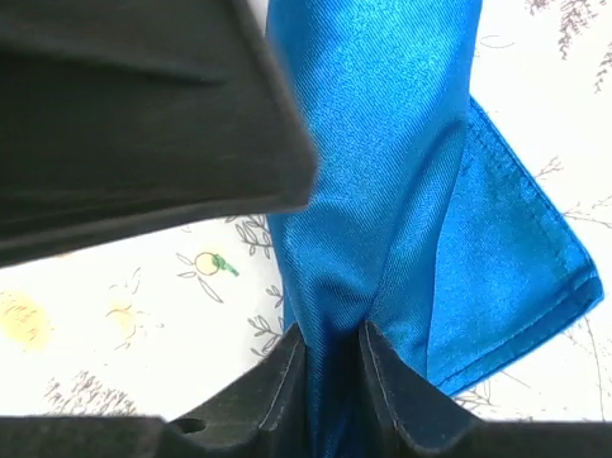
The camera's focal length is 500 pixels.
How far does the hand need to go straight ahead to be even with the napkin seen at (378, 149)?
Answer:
0.9 in
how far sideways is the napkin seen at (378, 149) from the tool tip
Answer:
0.4 in to the right
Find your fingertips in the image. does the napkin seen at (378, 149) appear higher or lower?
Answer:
higher
